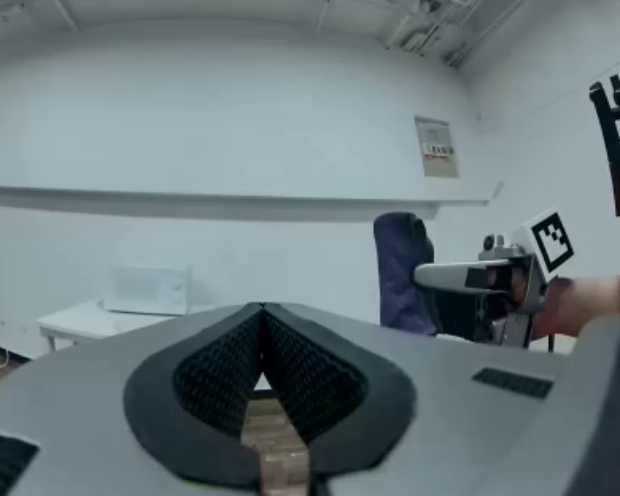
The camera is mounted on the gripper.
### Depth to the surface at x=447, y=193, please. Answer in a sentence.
Seen from the camera, the surface at x=447, y=193 lies at a depth of 6.7 feet.

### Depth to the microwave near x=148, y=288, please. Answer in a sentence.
Seen from the camera, the microwave near x=148, y=288 lies at a depth of 3.7 feet.

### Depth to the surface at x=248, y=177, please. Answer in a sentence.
Seen from the camera, the surface at x=248, y=177 lies at a depth of 5.0 feet.

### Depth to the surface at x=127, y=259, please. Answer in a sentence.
Seen from the camera, the surface at x=127, y=259 lies at a depth of 4.7 feet.

